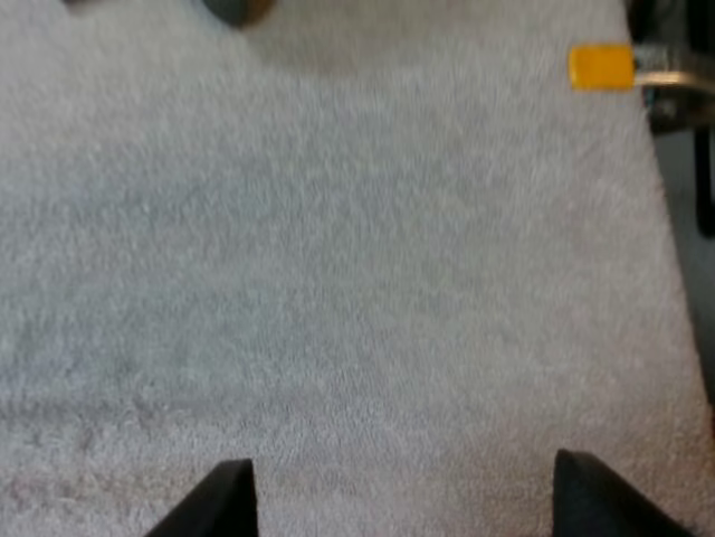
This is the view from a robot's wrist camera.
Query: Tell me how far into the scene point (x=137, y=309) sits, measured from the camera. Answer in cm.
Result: 28.3 cm
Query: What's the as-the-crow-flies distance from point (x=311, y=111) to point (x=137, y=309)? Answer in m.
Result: 0.113 m
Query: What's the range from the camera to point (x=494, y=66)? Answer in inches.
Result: 12.0 in
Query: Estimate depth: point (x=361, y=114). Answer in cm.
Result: 30.1 cm
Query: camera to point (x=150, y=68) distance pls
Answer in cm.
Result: 30.9 cm
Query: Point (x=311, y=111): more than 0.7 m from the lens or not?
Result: No
